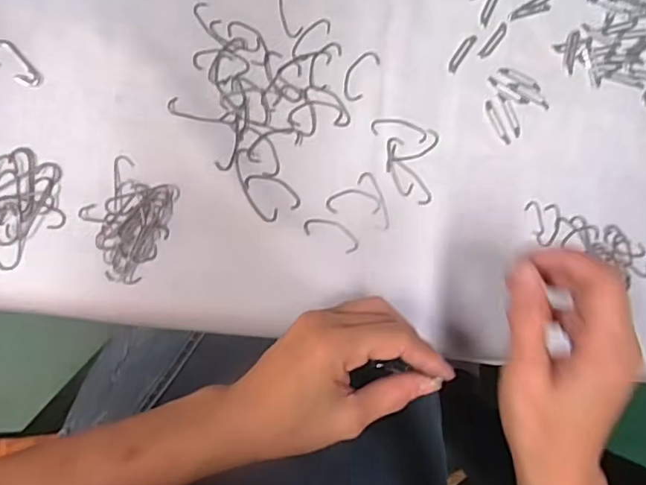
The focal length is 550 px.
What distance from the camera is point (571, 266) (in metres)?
0.284

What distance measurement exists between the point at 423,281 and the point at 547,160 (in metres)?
0.131

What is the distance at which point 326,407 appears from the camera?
0.949 feet

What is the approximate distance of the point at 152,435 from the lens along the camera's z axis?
0.943 feet

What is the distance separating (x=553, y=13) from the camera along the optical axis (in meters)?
0.409

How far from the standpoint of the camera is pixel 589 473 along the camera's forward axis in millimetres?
290

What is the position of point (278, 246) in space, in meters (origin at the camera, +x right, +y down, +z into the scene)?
(-0.030, 0.002, 0.361)

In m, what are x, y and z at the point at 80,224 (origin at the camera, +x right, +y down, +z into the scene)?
(-0.154, -0.012, 0.340)

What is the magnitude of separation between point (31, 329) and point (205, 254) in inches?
37.45

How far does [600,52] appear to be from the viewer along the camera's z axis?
41.3cm

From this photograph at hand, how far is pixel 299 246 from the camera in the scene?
0.365 metres

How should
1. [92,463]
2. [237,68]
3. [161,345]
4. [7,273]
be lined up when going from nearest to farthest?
[92,463] < [7,273] < [237,68] < [161,345]

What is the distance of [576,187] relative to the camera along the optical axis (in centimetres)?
40.6

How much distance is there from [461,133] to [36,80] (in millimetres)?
288

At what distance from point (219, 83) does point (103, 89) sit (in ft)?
0.246

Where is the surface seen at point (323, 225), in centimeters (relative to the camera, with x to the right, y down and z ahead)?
(0.0, -1.2, 37.0)

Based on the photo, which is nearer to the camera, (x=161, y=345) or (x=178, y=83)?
(x=178, y=83)

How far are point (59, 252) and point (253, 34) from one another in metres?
0.191

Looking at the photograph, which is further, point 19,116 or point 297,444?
point 19,116

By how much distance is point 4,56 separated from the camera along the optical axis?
0.335 metres

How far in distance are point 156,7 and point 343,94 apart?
0.139 m

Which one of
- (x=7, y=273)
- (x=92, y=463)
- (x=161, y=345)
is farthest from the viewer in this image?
(x=161, y=345)
